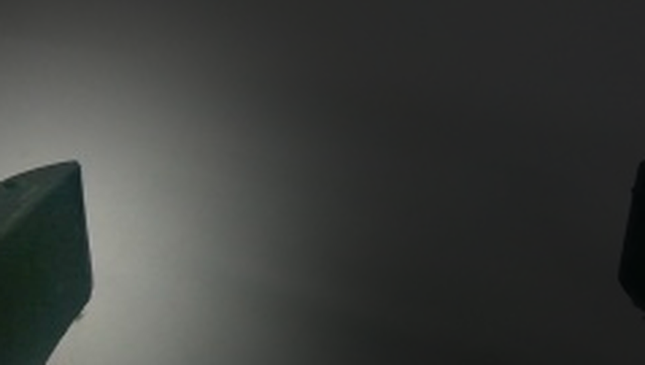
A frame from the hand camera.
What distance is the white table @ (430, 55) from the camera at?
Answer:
16.5 centimetres
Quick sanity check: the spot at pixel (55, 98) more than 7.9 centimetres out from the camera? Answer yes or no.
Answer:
yes
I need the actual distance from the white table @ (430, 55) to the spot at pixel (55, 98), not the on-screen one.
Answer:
11.6 centimetres
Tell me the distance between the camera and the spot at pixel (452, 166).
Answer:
15.0 centimetres
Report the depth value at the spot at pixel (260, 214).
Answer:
15.2 centimetres
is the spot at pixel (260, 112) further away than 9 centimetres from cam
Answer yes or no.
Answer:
yes
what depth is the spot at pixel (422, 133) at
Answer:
15.5 centimetres
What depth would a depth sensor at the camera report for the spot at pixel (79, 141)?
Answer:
17.1 centimetres
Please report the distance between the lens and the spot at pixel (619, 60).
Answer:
15.5 centimetres
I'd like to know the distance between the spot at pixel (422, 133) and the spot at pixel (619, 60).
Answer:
5.5 centimetres
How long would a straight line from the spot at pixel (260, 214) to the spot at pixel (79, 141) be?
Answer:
6.2 centimetres
